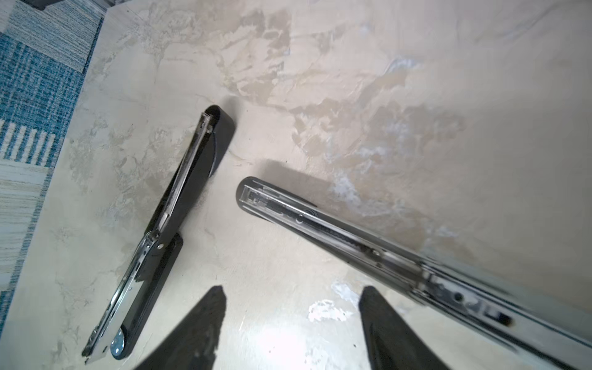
**Is pixel [310, 186] farther from the camera than pixel [56, 236]?**
no

**Is pixel [193, 109] less than 10 cm from the camera?**
no

**Depth check: which is nearer the camera, pixel [359, 105] or pixel [483, 240]?**
pixel [483, 240]

